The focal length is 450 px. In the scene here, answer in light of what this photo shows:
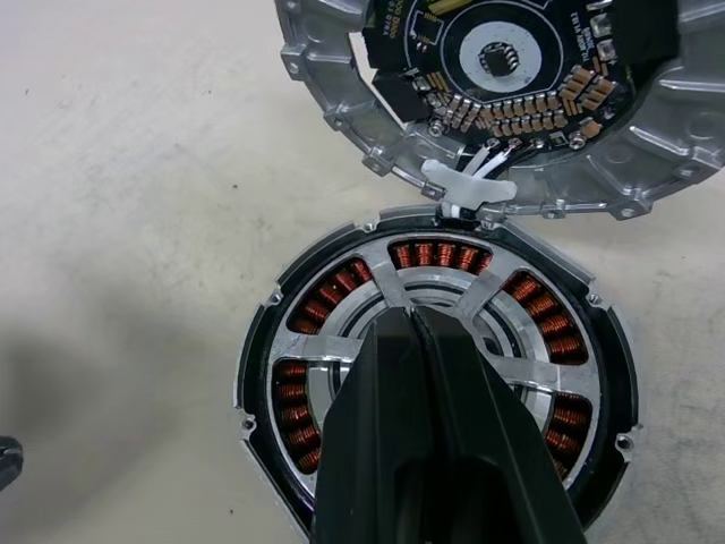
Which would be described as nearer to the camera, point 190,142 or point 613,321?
point 613,321

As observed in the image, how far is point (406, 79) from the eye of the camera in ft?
0.336

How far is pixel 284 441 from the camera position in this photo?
0.108 meters

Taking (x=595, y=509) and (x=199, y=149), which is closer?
(x=595, y=509)

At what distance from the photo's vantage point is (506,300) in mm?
119

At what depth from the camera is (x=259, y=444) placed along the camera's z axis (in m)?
0.106

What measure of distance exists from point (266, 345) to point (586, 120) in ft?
0.304

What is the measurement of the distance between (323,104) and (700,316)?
0.126 m

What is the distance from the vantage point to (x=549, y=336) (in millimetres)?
114

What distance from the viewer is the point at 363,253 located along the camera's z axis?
0.130m

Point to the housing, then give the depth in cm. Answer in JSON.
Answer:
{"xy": [263, 341], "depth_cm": 12.0}

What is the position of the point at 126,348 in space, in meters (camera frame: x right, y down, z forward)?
(-0.081, 0.027, 0.155)

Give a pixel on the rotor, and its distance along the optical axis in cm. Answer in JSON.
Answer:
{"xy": [436, 297], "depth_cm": 12.3}

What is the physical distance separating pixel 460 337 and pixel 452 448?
0.93 inches

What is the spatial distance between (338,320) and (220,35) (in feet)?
0.696

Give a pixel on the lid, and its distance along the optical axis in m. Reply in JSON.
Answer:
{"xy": [341, 108], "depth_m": 0.111}

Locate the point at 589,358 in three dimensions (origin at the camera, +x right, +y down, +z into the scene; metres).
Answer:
(0.056, 0.021, 0.107)

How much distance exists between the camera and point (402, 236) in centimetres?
13.2

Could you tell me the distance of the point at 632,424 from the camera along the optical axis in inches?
3.76

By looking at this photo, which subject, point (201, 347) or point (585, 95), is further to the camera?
point (201, 347)
